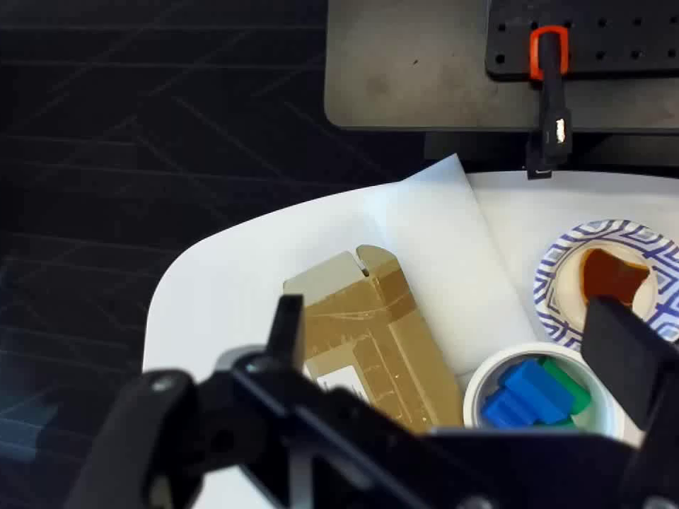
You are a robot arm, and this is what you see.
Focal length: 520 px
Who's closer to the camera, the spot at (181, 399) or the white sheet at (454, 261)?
the spot at (181, 399)
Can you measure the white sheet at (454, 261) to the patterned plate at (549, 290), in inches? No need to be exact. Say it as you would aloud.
four inches
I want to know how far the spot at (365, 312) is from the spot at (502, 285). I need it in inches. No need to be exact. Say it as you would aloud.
six inches
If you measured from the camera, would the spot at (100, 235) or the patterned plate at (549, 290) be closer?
the patterned plate at (549, 290)
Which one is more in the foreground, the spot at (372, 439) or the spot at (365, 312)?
the spot at (372, 439)
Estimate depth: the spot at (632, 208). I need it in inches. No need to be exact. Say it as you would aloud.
twenty-two inches
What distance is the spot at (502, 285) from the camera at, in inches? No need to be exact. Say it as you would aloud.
twenty-three inches
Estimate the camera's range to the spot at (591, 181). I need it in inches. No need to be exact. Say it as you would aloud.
twenty-two inches
